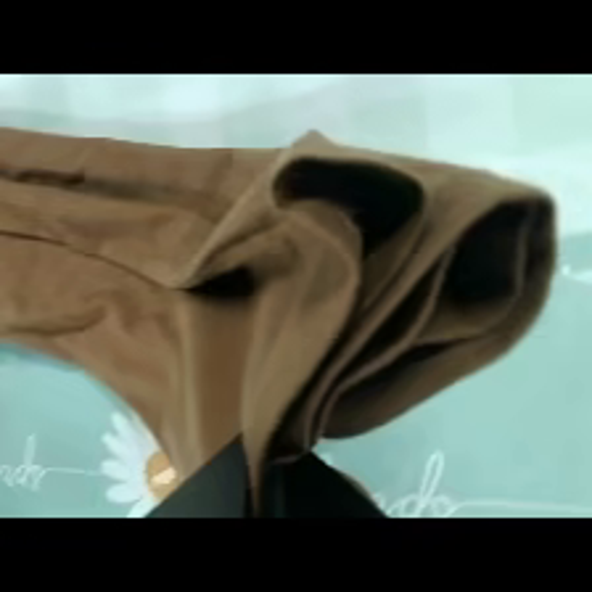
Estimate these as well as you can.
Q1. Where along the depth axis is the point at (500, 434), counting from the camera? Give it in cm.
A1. 31.3cm

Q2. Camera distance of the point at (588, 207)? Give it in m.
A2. 0.279m

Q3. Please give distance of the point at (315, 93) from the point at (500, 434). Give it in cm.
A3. 20.7cm

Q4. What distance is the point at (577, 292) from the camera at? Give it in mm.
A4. 286mm

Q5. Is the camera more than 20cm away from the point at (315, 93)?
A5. yes

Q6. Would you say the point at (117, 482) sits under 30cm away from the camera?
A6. no

